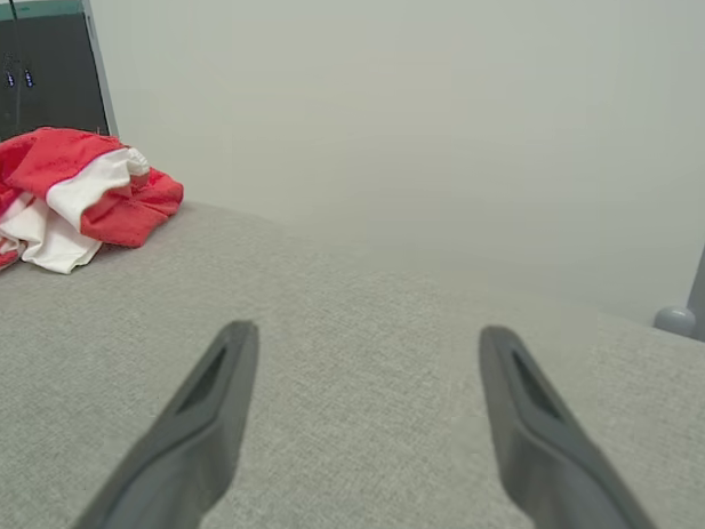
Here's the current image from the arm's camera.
How much is the distance from the spot at pixel [243, 29] to the spot at pixel [686, 19], in cm?
=> 56.4 cm.
Range to the spot at pixel [26, 232], in cm?
=> 42.4 cm.
So how far away from us is the spot at pixel [243, 29] in this picture, in cm?
=> 82.1 cm.
From the camera, how far is the spot at pixel [686, 19], in cm?
=> 50.3 cm.
Looking at this photo, what's the depth of the spot at pixel [639, 85], in cm?
=> 54.3 cm.
